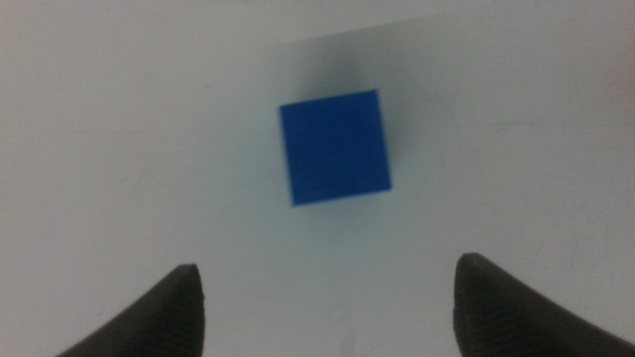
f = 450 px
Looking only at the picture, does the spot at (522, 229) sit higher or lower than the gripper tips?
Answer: higher
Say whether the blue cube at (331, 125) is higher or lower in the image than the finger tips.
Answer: higher
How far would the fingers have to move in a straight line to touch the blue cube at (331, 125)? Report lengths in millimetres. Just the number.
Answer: 99
